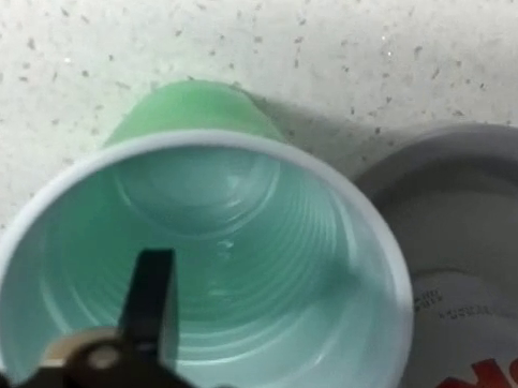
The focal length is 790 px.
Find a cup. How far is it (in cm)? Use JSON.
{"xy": [197, 188], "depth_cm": 27.8}
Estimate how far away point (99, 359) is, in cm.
11.5
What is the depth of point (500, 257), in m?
0.298
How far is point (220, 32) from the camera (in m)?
0.260
